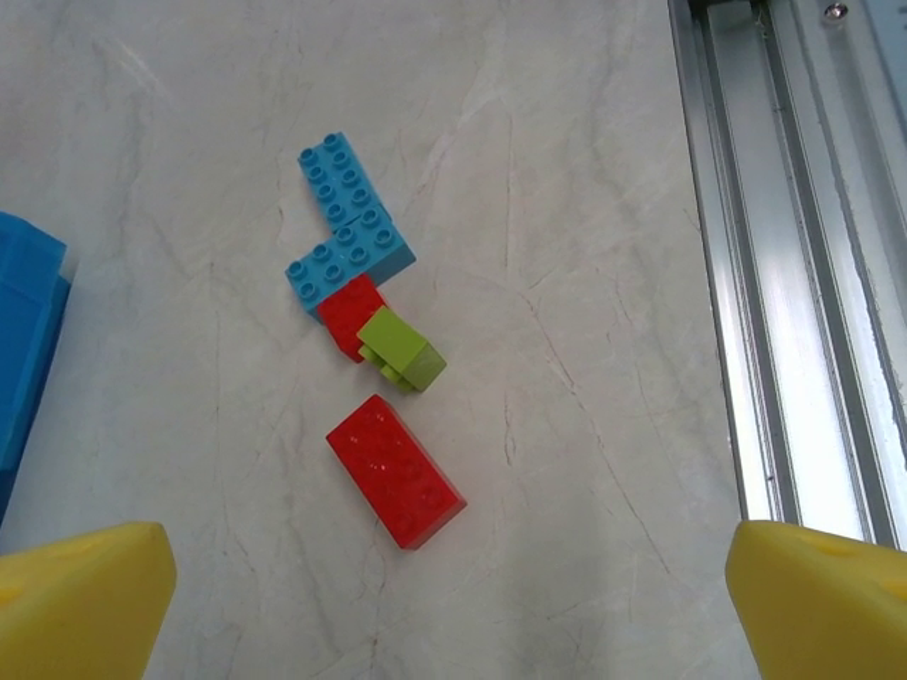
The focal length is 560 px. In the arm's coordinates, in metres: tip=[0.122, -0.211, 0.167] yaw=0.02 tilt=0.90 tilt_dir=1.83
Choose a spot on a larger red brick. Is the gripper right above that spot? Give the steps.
Larger red brick: at (396, 469)
Where the gripper would land: (557, 569)
Error right in the image ≈ -0.064 m
Error up in the image ≈ 0.042 m
Image right, in the arm's axes = (cos(yaw), sin(yaw)) = (cos(0.02), sin(0.02)) = (1.000, 0.020)
Image up, in the arm's axes = (-sin(yaw), cos(yaw)) = (-0.020, 1.000)
Move = error right × image right + error up × image up = -0.064 × (1.000, 0.020) + 0.042 × (-0.020, 1.000) = (-0.065, 0.041) m
Target = tip + move = (0.122, -0.211) + (-0.065, 0.041) = (0.057, -0.170) m
Length of the move = √((-0.065)² + 0.041²) = 0.077 m
Lined up (within 0.02 m)? 0.077 ≥ 0.02, so no
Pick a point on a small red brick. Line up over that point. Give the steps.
Small red brick: at (347, 313)
Where the gripper would land: (557, 569)
Error right in the image ≈ -0.092 m
Error up in the image ≈ 0.121 m
Image right, in the arm's axes = (cos(yaw), sin(yaw)) = (cos(0.02), sin(0.02)) = (1.000, 0.020)
Image up, in the arm's axes = (-sin(yaw), cos(yaw)) = (-0.020, 1.000)
Move = error right × image right + error up × image up = -0.092 × (1.000, 0.020) + 0.121 × (-0.020, 1.000) = (-0.094, 0.119) m
Target = tip + move = (0.122, -0.211) + (-0.094, 0.119) = (0.028, -0.092) m
Length of the move = √((-0.094)² + 0.119²) = 0.152 m
Lined up already (within 0.02 m)? 0.152 ≥ 0.02, so no
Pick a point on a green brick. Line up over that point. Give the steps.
Green brick: at (400, 350)
Where the gripper would land: (557, 569)
Error right in the image ≈ -0.058 m
Error up in the image ≈ 0.092 m
Image right, in the arm's axes = (cos(yaw), sin(yaw)) = (cos(0.02), sin(0.02)) = (1.000, 0.020)
Image up, in the arm's axes = (-sin(yaw), cos(yaw)) = (-0.020, 1.000)
Move = error right × image right + error up × image up = -0.058 × (1.000, 0.020) + 0.092 × (-0.020, 1.000) = (-0.060, 0.091) m
Target = tip + move = (0.122, -0.211) + (-0.060, 0.091) = (0.062, -0.120) m
Length of the move = √((-0.060)² + 0.091²) = 0.109 m
Lined up already (within 0.02 m)? 0.109 ≥ 0.02, so no
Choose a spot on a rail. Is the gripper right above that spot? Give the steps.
Rail: at (771, 284)
Where the gripper would land: (557, 569)
Error right in the image ≈ 0.105 m
Error up in the image ≈ 0.117 m
Image right, in the arm's axes = (cos(yaw), sin(yaw)) = (cos(0.02), sin(0.02)) = (1.000, 0.020)
Image up, in the arm's axes = (-sin(yaw), cos(yaw)) = (-0.020, 1.000)
Move = error right × image right + error up × image up = 0.105 × (1.000, 0.020) + 0.117 × (-0.020, 1.000) = (0.103, 0.119) m
Target = tip + move = (0.122, -0.211) + (0.103, 0.119) = (0.225, -0.092) m
Length of the move = √(0.103² + 0.119²) = 0.157 m
Lined up (within 0.02 m)? 0.157 ≥ 0.02, so no
